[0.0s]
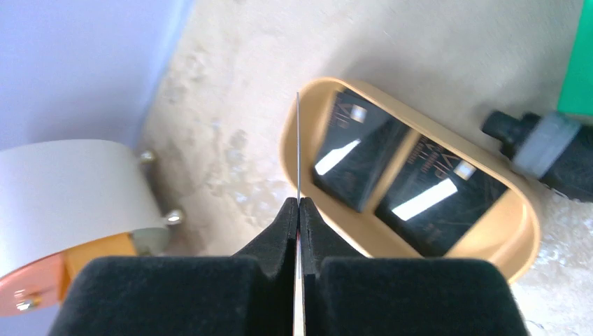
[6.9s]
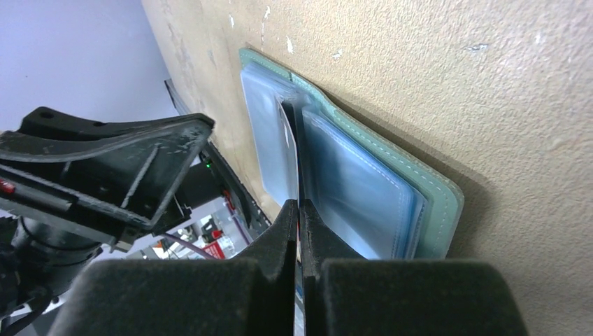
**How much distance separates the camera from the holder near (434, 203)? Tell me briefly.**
Estimated at 0.092 m.

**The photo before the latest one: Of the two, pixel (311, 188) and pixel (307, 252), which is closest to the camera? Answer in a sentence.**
It looks like pixel (307, 252) is nearer.

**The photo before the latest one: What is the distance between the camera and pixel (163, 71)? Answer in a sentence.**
The depth is 0.469 m.

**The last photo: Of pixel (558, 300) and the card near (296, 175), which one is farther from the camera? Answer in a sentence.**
The card near (296, 175) is further away.

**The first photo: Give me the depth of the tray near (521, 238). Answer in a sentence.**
The camera is 0.191 m from the tray near (521, 238).

